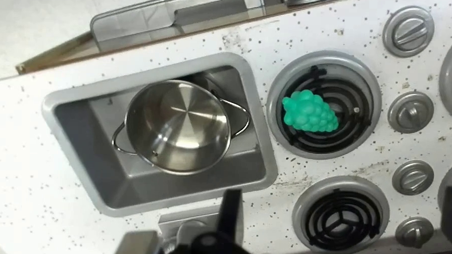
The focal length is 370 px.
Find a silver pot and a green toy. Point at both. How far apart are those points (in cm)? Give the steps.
Silver pot: at (176, 123), depth ~ 51.7 cm
Green toy: at (310, 116), depth ~ 38.8 cm
Offset across the image ~ 17.7 cm
Depth offset = 51.7 - 38.8 = 12.9 cm
Total distance = sqrt(offset across the image**2 + depth offset**2) = sqrt(17.7**2 + 12.9**2) = 21.9 cm
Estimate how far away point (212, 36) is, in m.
0.395
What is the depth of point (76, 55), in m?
0.460
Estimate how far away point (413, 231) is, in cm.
54.6
